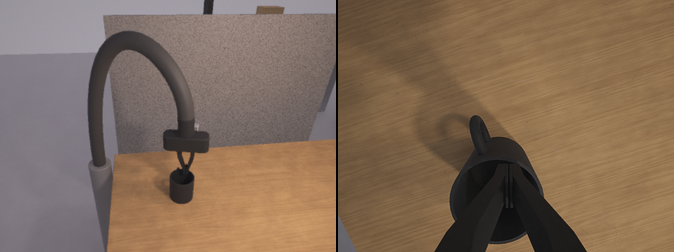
Which one is closer up, the surface at (495, 234) or the mug at pixel (484, 172)? Use a full sentence. -> In the comparison between the surface at (495, 234) and the mug at pixel (484, 172), the closer to the camera is the surface at (495, 234).
Which one is closer up, the surface at (512, 186) or the surface at (555, 187)? Use a full sentence. -> In the comparison between the surface at (512, 186) and the surface at (555, 187), the closer to the camera is the surface at (512, 186).
depth of the surface at (366, 152)
Measure in inches. Use a full sentence. -> The distance between the lens and the surface at (366, 152) is 8.5 inches.
Compute the depth of the surface at (568, 214) in camera coordinates. Measure in inches. Use a full sentence. -> The surface at (568, 214) is at a depth of 9.3 inches.
i need the depth for the surface at (575, 228)
Measure in inches. Use a full sentence. -> The camera sees the surface at (575, 228) at a depth of 9.4 inches.
Checking: how far is the surface at (338, 2) from my camera right now? Measure in inches. Use a full sentence. -> Judging by eye, the surface at (338, 2) is 7.5 inches from the camera.
